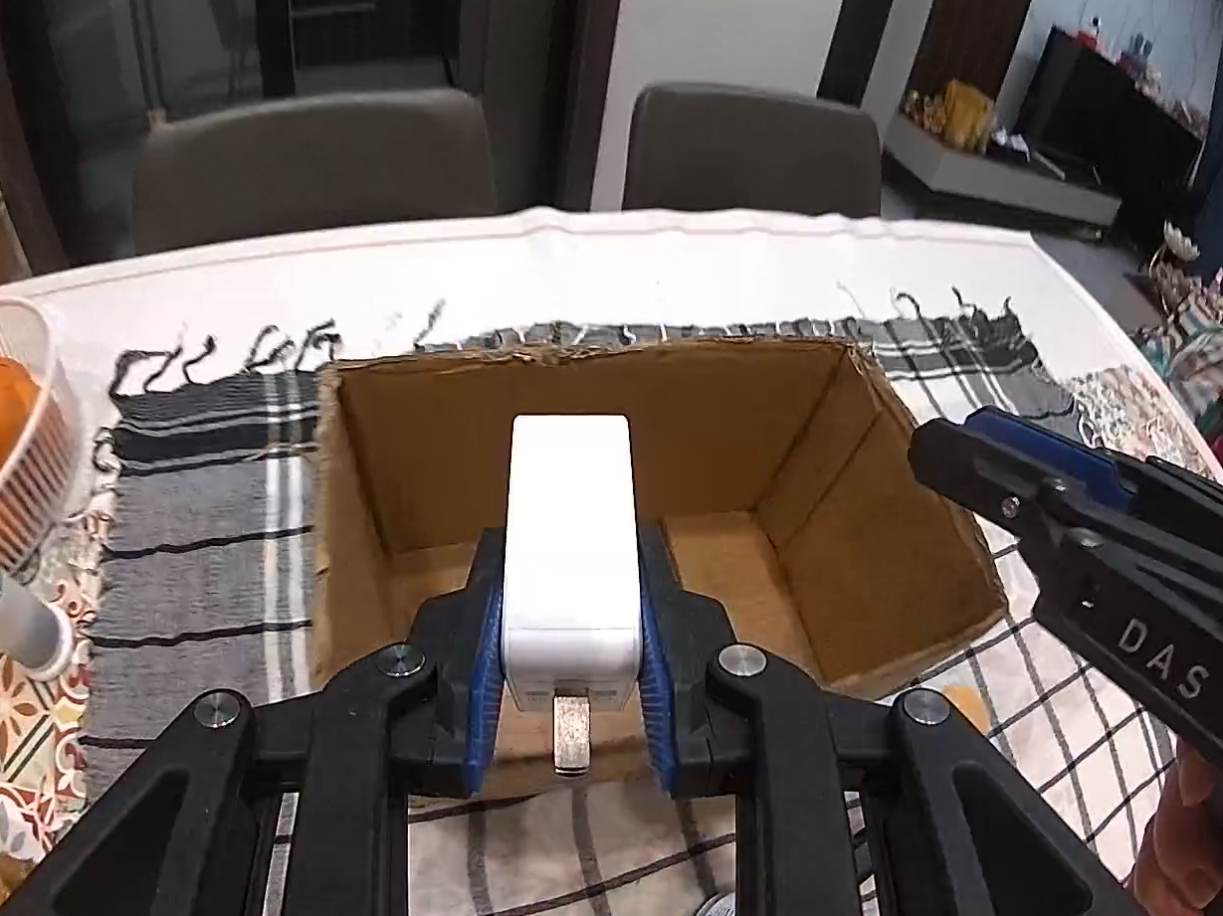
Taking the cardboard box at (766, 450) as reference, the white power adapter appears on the left side in the photo.
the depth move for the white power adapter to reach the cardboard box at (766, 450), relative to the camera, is farther
